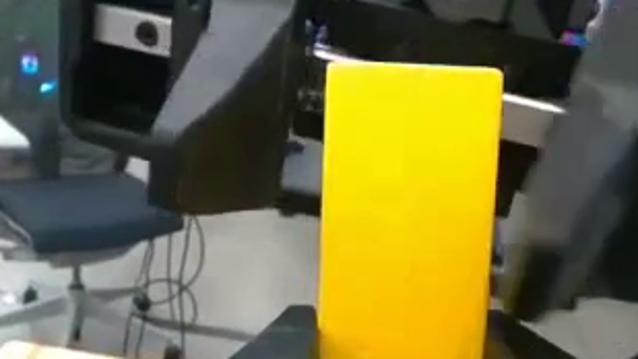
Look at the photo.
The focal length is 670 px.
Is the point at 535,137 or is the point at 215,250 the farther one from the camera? The point at 215,250.
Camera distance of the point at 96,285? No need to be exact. 255 centimetres.
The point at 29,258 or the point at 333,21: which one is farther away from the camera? The point at 29,258.
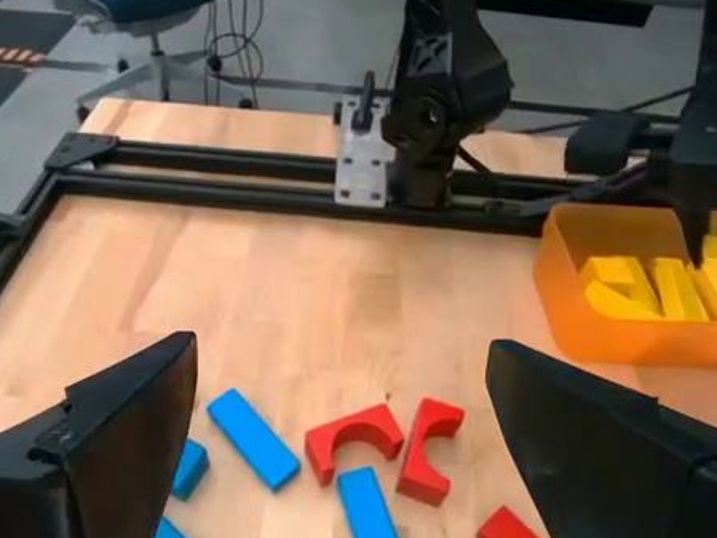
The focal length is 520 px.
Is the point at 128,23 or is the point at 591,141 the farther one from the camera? The point at 128,23.
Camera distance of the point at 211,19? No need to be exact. 247 centimetres.
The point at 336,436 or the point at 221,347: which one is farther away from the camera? The point at 221,347.
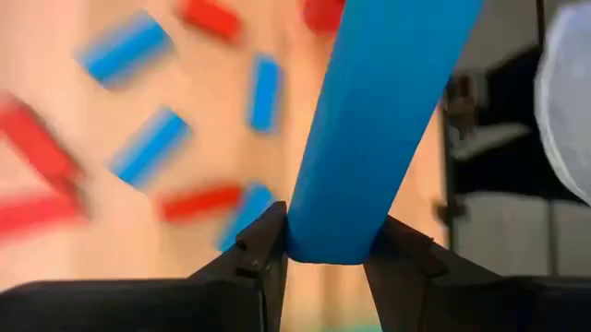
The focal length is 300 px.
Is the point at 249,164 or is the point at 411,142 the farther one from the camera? The point at 249,164.
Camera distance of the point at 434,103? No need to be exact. 7 centimetres.
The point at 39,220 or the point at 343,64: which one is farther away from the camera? The point at 39,220.
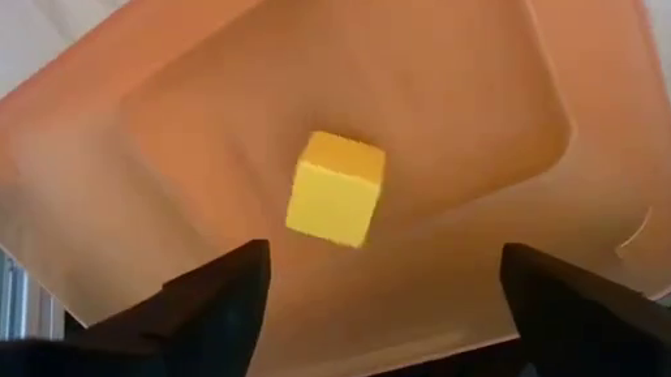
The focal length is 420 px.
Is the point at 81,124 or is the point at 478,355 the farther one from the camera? The point at 81,124.
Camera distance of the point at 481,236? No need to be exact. 19 centimetres.
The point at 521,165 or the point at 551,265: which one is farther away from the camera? The point at 521,165.
